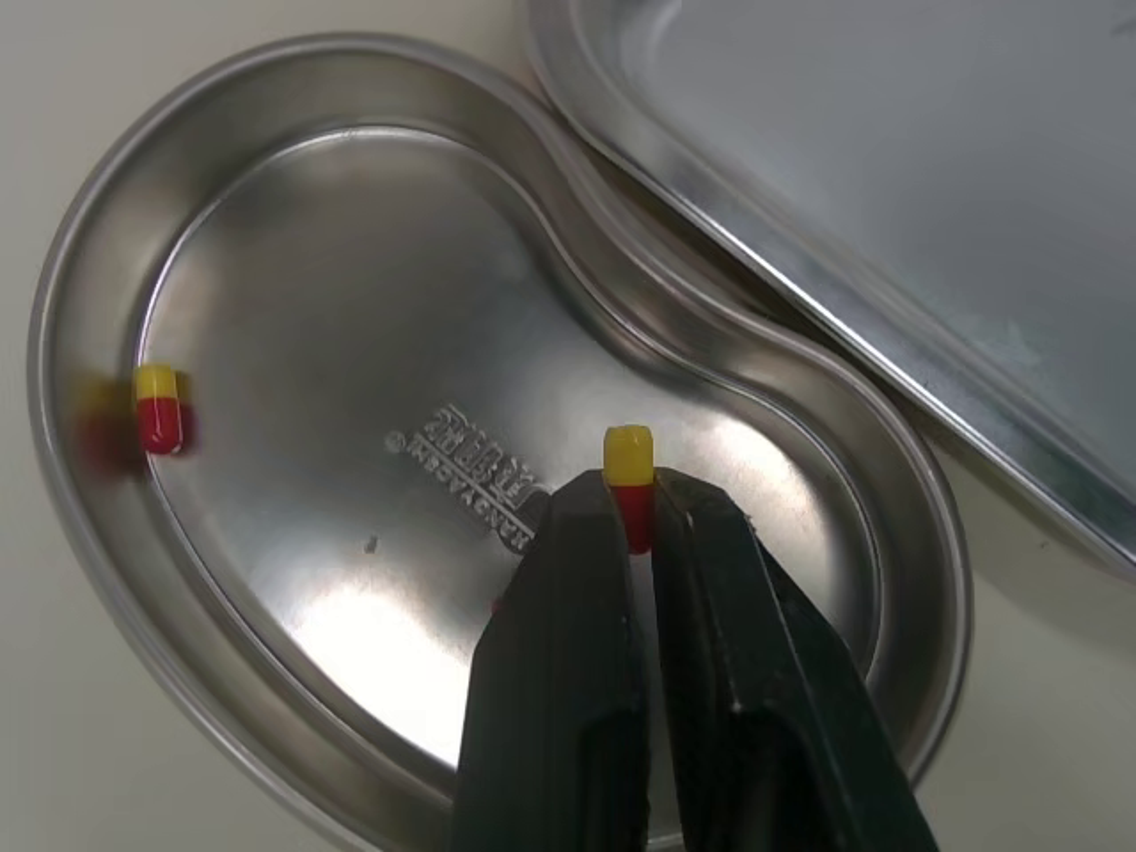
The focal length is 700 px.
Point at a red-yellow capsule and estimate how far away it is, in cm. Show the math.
Position in the image: (155, 380)
Opposite edges: (152, 364), (163, 453)
Span in pixels = sqrt((163 - 152)**2 + (453 - 364)**2) = 90 px
Actual span ~ 1.8 cm
Distance from the camera = focal length * actual span / span in pixels = 700 * 1.8 / 90 = 14.0 cm
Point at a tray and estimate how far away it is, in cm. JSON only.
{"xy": [396, 288], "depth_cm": 14.9}
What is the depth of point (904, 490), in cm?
12.2
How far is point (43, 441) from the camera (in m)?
0.119
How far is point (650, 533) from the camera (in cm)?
10.1
